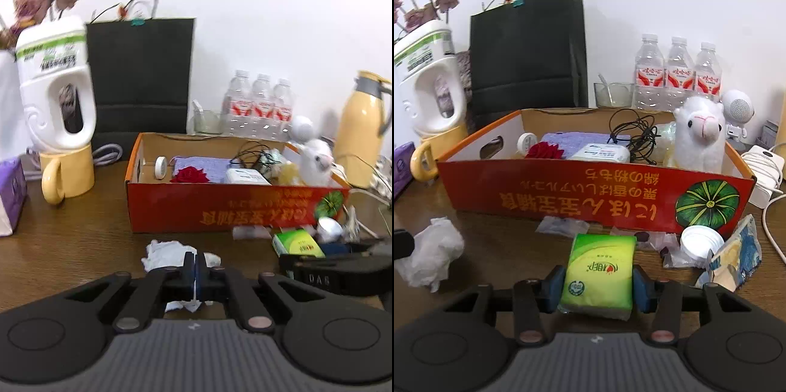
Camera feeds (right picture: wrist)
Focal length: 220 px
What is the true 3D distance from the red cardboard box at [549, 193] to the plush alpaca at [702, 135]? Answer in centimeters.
14.4 cm
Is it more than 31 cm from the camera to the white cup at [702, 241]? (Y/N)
N
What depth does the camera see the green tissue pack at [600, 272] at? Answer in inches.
5.1 in
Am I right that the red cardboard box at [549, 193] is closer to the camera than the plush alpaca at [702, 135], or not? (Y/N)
N
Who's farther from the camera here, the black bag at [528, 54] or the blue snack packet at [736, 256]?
The black bag
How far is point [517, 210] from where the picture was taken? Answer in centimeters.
22.5 cm
